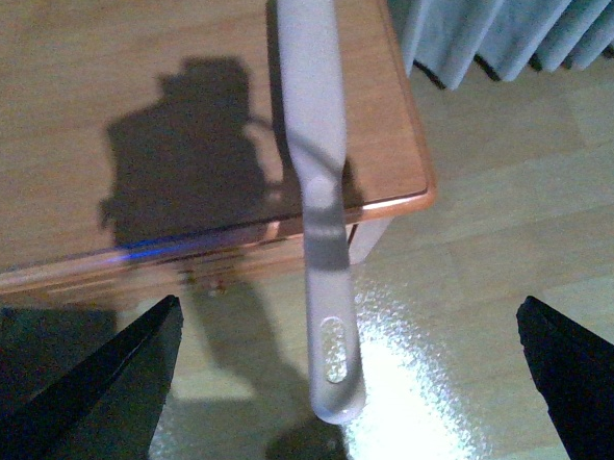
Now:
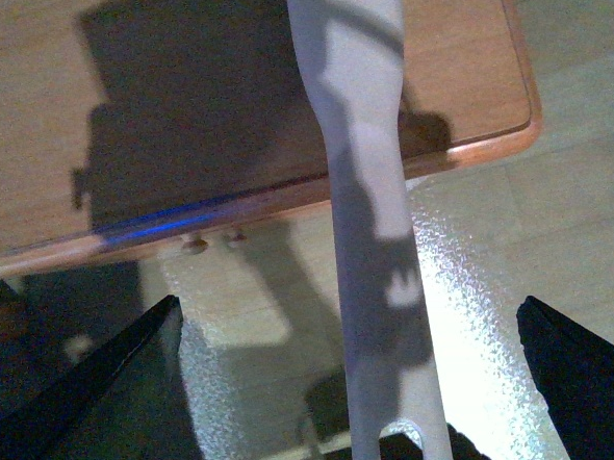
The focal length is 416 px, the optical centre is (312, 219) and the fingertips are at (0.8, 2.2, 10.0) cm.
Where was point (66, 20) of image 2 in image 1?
[118, 112]
